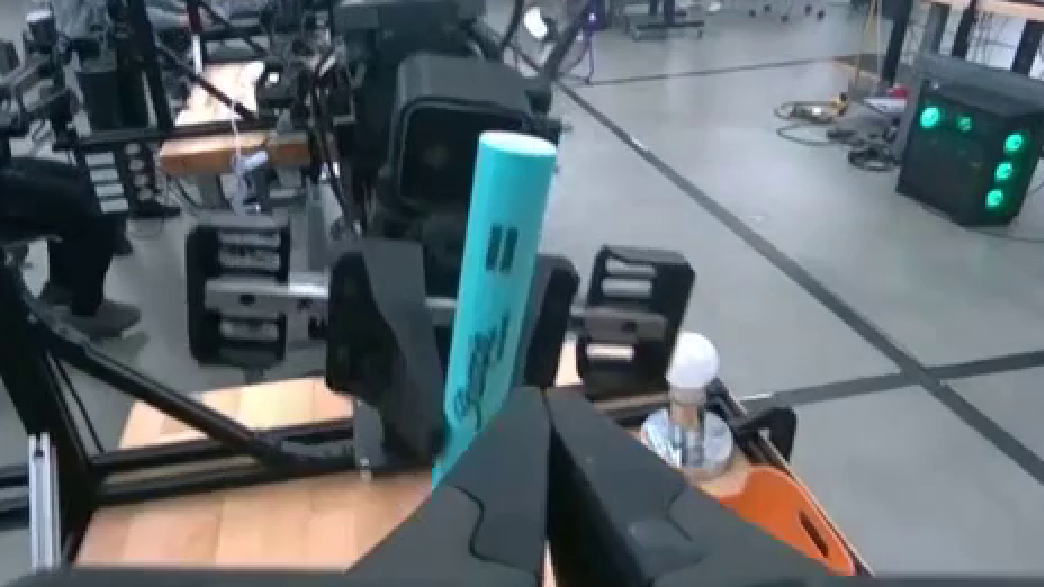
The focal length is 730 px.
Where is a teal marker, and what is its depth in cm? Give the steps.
Location: (516, 165)
Endpoints: (457, 306), (522, 315)
Size in pixels = √((522 − 457)² + (315 − 306)²) = 66 px
Physical size ≈ 1.6 cm
Depth = focal length × physical size ÷ size in pixels = 730 × 1.6 ÷ 66 = 17.7 cm
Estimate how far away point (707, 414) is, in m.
0.804
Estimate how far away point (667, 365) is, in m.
0.296
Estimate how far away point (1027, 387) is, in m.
2.135
